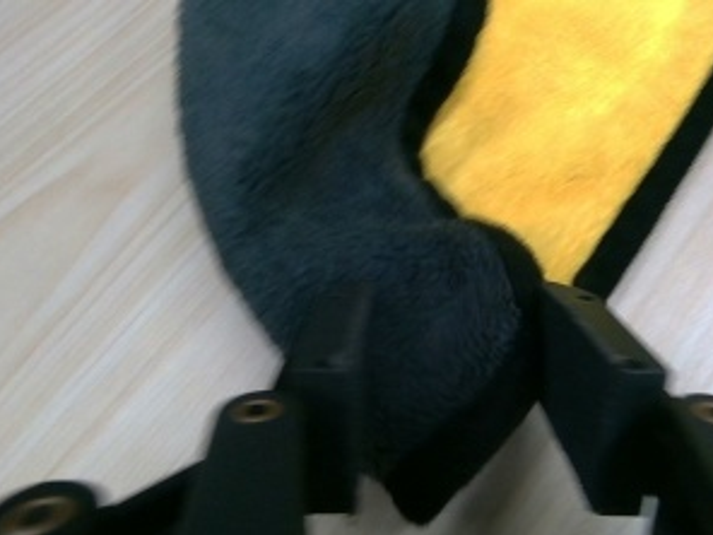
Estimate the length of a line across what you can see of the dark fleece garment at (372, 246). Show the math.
Physical size: about 5.4 cm
Endpoints: (230, 276), (483, 224)
Apparent size = sqrt((483 - 230)^2 + (276 - 224)^2) = 258 px
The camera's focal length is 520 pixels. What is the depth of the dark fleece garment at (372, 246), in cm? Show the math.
Depth = focal length * physical size / apparent size = 520 * 5.4 / 258 = 10.9 cm
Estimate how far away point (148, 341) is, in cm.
13.2
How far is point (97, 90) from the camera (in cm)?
16.6
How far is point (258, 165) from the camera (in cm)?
10.8
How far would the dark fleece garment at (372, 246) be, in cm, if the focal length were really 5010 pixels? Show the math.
Depth = focal length * physical size / apparent size = 5010 * 5.4 / 258 = 104.9 cm
